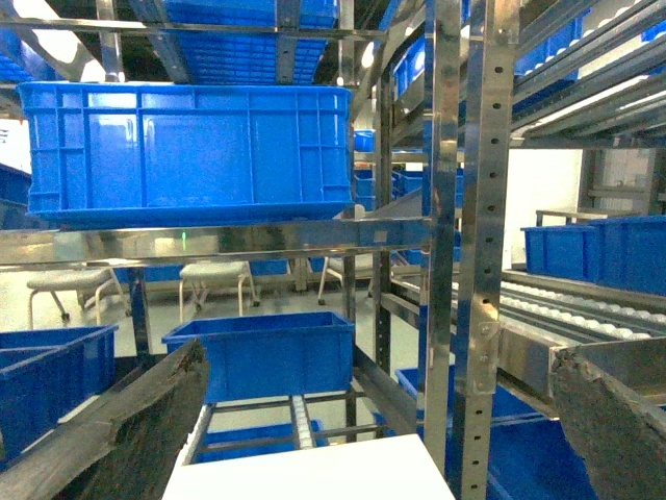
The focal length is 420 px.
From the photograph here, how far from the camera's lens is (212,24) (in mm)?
760

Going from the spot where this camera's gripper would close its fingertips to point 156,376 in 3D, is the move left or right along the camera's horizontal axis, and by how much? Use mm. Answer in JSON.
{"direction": "left", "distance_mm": 46}

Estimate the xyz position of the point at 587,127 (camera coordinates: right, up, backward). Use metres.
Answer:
(0.824, 0.432, -1.383)

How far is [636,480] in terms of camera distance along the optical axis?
7.4cm

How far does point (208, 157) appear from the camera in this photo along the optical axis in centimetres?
54.6

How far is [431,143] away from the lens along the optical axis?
23.19 inches

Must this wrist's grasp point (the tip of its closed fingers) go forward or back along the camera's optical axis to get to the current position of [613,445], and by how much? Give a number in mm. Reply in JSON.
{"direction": "back", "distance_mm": 23}

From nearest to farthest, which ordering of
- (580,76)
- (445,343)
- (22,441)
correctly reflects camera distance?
(445,343) → (22,441) → (580,76)

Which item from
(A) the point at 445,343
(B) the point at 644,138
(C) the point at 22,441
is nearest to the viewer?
(A) the point at 445,343

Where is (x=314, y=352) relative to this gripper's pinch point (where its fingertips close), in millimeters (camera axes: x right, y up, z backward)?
(-75, -220, -958)

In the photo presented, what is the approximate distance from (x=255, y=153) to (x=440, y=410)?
0.48 metres

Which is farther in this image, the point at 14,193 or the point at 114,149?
the point at 14,193

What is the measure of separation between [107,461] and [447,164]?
58.3cm

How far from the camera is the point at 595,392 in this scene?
8.3 cm

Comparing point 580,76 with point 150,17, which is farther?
point 580,76

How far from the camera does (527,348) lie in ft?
2.05

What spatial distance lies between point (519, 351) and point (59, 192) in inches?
26.54

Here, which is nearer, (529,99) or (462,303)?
(462,303)

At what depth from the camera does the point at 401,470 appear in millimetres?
580

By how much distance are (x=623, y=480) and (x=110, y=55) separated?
1.33 metres

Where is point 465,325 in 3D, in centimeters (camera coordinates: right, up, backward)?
(20.6, -11.3, -68.5)

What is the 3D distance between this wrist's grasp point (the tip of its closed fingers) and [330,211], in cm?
51.6

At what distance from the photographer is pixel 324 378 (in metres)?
1.07

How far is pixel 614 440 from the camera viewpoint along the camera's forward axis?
78 mm

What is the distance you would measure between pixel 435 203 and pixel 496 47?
24.4 centimetres

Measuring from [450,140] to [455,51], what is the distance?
12.0 cm

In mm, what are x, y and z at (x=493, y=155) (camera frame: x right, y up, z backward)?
(232, 154, -630)
